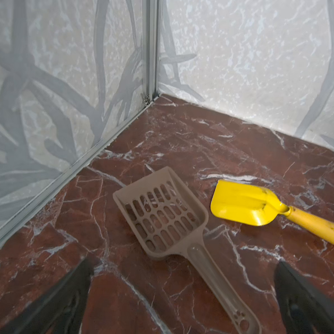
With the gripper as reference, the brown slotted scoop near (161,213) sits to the left.
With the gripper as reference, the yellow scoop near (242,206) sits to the right.
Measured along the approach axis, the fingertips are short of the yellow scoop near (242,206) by 14.1 cm.
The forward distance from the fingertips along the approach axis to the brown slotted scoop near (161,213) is 13.8 cm.
